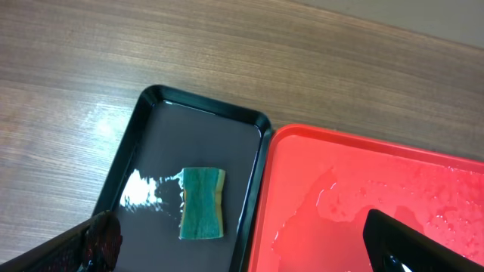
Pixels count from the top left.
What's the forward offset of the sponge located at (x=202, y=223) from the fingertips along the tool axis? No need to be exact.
About 16 cm
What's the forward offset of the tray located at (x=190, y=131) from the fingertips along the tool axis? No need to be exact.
About 26 cm
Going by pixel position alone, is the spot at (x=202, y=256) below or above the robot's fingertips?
Below
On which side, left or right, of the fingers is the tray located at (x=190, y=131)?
Left
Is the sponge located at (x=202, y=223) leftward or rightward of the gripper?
Left
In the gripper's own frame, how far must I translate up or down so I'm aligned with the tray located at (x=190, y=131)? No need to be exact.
Down by 8 cm
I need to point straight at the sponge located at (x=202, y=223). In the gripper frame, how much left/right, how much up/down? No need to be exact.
Left by 5 cm and down by 16 cm
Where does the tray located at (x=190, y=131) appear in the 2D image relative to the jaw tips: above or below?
Above
